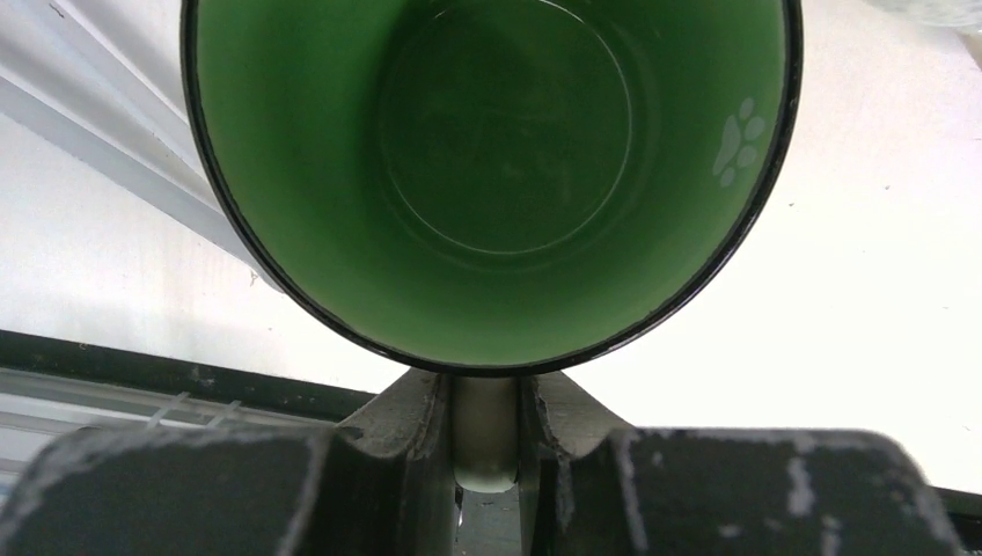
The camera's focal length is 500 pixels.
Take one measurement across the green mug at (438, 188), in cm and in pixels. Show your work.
True span ~ 9.2 cm
Edge pixels: (213, 188), (770, 188)
Span in pixels = 770 - 213 = 557 px
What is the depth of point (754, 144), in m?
0.085
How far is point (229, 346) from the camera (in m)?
0.234
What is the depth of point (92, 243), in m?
0.219
